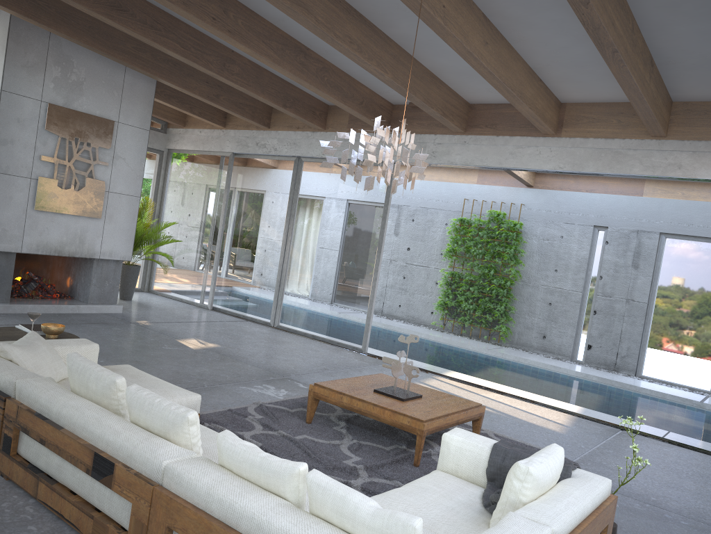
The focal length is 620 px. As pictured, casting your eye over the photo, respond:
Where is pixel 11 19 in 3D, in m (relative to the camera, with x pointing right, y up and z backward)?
(-4.05, 2.92, -7.25)

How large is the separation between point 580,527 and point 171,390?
2850 mm

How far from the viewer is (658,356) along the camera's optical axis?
34.0 feet

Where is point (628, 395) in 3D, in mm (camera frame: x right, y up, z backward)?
(4028, -1889, -9078)

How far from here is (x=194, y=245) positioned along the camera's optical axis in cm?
1102

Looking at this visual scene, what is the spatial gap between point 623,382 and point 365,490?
7128mm

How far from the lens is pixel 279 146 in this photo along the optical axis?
983cm

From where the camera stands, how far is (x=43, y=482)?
3.09 meters

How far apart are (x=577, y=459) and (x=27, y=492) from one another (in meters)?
4.25

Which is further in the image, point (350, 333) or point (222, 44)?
point (350, 333)

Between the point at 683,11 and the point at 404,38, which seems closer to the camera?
the point at 683,11

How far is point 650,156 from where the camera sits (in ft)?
21.6

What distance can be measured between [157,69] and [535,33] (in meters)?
5.04

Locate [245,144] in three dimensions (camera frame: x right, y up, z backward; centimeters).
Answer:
(-184, 204, -1030)

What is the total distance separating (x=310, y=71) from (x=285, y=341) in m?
3.71

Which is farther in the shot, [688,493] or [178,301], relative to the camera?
[178,301]

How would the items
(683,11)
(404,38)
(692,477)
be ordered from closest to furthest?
(683,11)
(692,477)
(404,38)

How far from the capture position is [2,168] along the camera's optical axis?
24.3 feet

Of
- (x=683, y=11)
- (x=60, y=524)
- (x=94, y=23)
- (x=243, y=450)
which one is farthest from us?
(x=94, y=23)

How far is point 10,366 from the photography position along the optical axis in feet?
11.8

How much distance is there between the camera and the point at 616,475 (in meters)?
5.01

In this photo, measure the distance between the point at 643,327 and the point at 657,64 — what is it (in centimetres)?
598

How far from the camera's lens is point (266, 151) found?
10.0 metres
